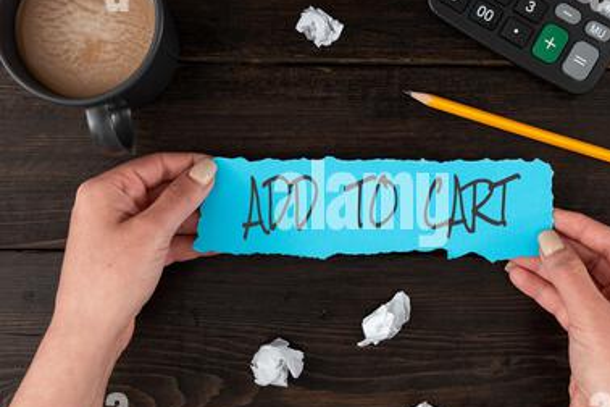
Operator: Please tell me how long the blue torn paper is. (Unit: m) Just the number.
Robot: 0.216
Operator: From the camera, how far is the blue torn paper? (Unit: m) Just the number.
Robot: 0.615
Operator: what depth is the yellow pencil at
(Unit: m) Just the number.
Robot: 0.607
